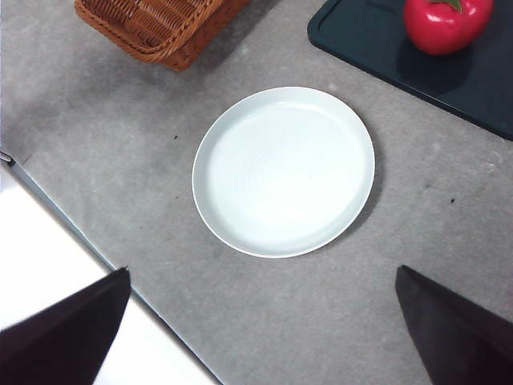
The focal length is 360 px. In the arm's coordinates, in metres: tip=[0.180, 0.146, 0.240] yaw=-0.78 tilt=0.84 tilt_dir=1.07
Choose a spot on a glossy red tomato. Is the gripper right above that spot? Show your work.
Glossy red tomato: pixel (442, 27)
Spot straight below the gripper: (334, 328)
Offset right in the picture ≈ 0.122 m
Offset up in the picture ≈ 0.251 m
Picture right, in the arm's axes = (cos(yaw), sin(yaw)) = (cos(-0.78), sin(-0.78)) = (0.711, -0.703)
Picture up, in the arm's axes = (-sin(yaw), cos(yaw)) = (0.703, 0.711)
Move = offset right × picture right + offset up × picture up = 0.122 × (0.711, -0.703) + 0.251 × (0.703, 0.711) = (0.263, 0.093) m
New position = tip + move = (0.180, 0.146) + (0.263, 0.093) = (0.443, 0.239) m
Length of the move = √(0.263² + 0.093²) = 0.279 m
Lined up (within 0.02 m)? 0.279 ≥ 0.02, so no
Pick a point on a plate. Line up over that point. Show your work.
Plate: pixel (284, 168)
Spot straight below the gripper: (334, 328)
Offset right in the picture ≈ -0.039 m
Offset up in the picture ≈ 0.155 m
Picture right, in the arm's axes = (cos(yaw), sin(yaw)) = (cos(-0.78), sin(-0.78)) = (0.711, -0.703)
Picture up, in the arm's axes = (-sin(yaw), cos(yaw)) = (0.703, 0.711)
Move = offset right × picture right + offset up × picture up = -0.039 × (0.711, -0.703) + 0.155 × (0.703, 0.711) = (0.081, 0.138) m
New position = tip + move = (0.180, 0.146) + (0.081, 0.138) = (0.261, 0.284) m
Length of the move = √(0.081² + 0.138²) = 0.160 m
Lined up before the move (within 0.02 m)? 0.160 ≥ 0.02, so no
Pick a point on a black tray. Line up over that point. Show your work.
Black tray: pixel (469, 83)
Spot straight below the gripper: (334, 328)
Offset right in the picture ≈ 0.146 m
Offset up in the picture ≈ 0.222 m
Picture right, in the arm's axes = (cos(yaw), sin(yaw)) = (cos(-0.78), sin(-0.78)) = (0.711, -0.703)
Picture up, in the arm's axes = (-sin(yaw), cos(yaw)) = (0.703, 0.711)
Move = offset right × picture right + offset up × picture up = 0.146 × (0.711, -0.703) + 0.222 × (0.703, 0.711) = (0.260, 0.055) m
New position = tip + move = (0.180, 0.146) + (0.260, 0.055) = (0.440, 0.201) m
Length of the move = √(0.260² + 0.055²) = 0.266 m
Lined up before the move (within 0.02 m)? 0.266 ≥ 0.02, so no
